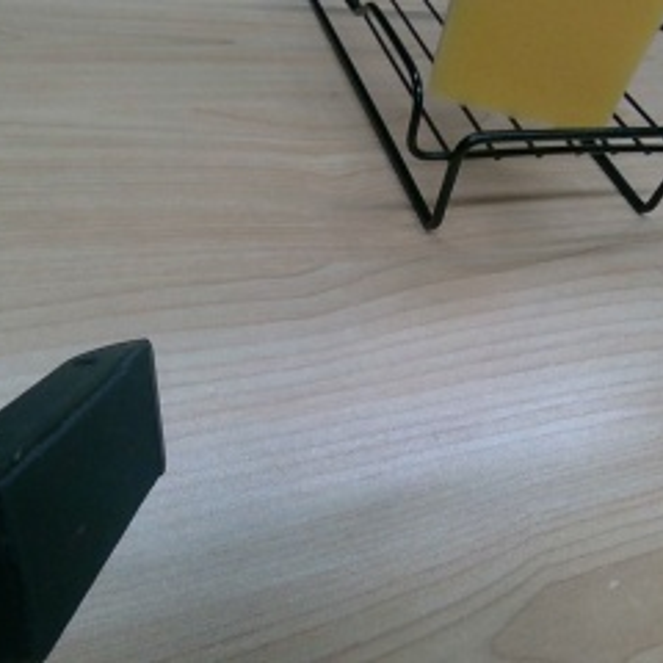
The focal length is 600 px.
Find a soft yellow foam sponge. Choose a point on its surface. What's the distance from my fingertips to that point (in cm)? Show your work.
Where the fingertips would meet: pixel (421, 371), depth ≈ 11.4 cm
Soft yellow foam sponge: pixel (540, 59), depth ≈ 21.0 cm
Forward = object depth − fingertip depth = 21.0 − 11.4 = 9.6 cm
Right of the fingertips ≈ 5.0 cm
Down from the fingertips ≈ -10.4 cm
Total distance = √(forward² + right² + down²) = √(9.6² + 5.0² + (-10.4)²) = 15.0 cm
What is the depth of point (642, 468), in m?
0.187
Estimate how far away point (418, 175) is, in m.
0.255
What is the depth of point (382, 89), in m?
0.291
